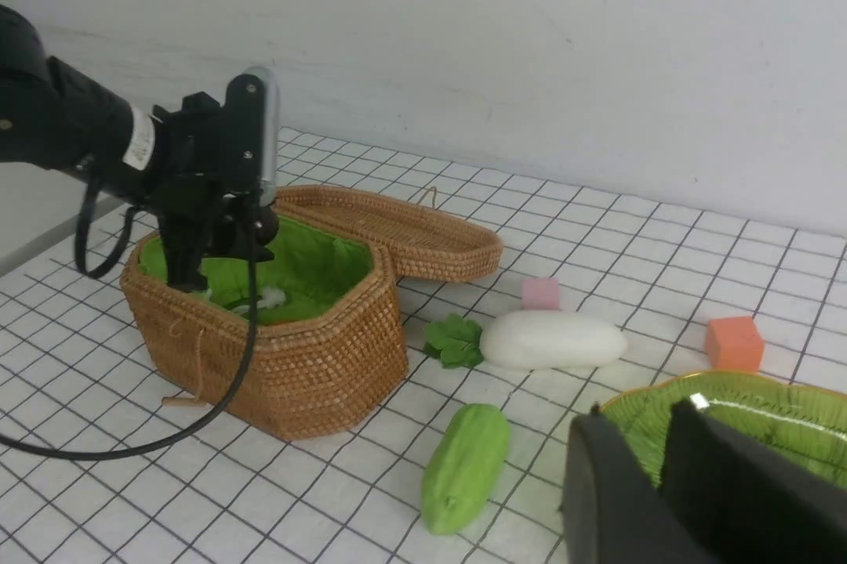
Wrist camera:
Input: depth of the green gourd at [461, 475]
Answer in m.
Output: 0.524
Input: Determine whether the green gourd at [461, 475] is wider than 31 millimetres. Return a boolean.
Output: true
